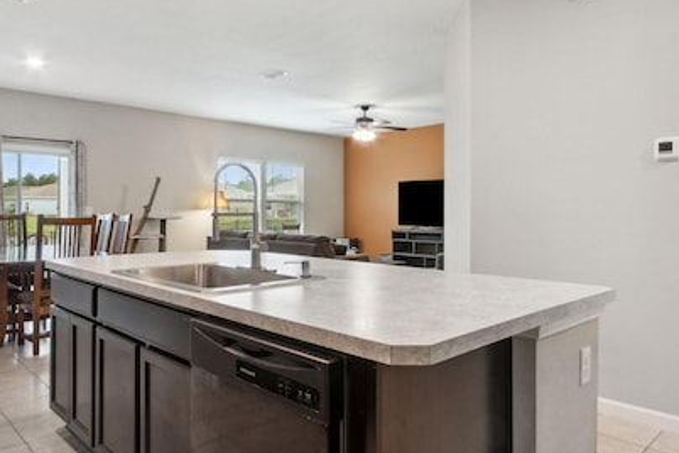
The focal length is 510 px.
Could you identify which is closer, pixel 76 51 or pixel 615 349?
pixel 615 349

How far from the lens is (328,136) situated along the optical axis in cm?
1008

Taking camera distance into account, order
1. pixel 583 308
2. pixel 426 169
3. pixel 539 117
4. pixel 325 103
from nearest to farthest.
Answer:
pixel 583 308 → pixel 539 117 → pixel 325 103 → pixel 426 169

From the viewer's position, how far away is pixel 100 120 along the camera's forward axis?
23.4 feet

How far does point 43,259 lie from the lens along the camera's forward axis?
14.1ft

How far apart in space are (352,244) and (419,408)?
29.1 feet

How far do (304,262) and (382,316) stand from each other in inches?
36.6

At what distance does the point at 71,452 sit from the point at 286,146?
24.5 ft

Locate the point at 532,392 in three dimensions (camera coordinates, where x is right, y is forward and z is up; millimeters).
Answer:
(523, 1405, -449)

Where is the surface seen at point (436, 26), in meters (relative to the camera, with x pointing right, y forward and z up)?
(0.82, 4.30, 1.68)

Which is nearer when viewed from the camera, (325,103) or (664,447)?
(664,447)

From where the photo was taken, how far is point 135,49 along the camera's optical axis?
4852mm

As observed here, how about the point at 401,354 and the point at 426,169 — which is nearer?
the point at 401,354

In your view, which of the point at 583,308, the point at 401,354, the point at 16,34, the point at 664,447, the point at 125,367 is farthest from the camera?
the point at 16,34

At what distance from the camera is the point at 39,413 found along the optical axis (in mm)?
2952

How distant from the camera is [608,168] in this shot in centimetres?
292

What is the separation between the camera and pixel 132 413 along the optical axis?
76.0 inches

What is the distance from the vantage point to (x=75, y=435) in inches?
97.6

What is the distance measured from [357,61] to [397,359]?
4708 mm

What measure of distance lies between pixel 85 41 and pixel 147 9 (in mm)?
1062

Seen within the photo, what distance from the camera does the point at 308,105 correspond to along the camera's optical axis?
734cm

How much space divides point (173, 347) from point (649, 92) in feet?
8.87

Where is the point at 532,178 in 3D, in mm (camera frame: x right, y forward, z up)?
(1218, 3245, 305)
